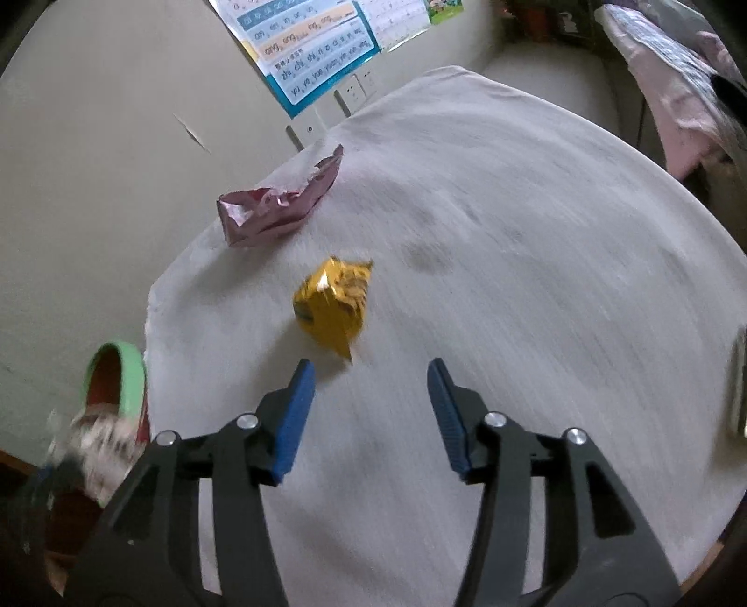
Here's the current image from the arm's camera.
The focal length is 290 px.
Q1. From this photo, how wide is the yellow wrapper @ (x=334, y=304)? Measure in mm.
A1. 41mm

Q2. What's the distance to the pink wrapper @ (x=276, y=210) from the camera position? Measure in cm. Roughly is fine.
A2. 21cm

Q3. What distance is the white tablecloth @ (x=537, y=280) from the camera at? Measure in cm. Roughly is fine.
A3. 15cm

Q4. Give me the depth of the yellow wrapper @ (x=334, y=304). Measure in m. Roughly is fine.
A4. 0.15m

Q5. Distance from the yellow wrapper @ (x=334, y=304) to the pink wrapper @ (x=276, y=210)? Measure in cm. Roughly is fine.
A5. 11cm

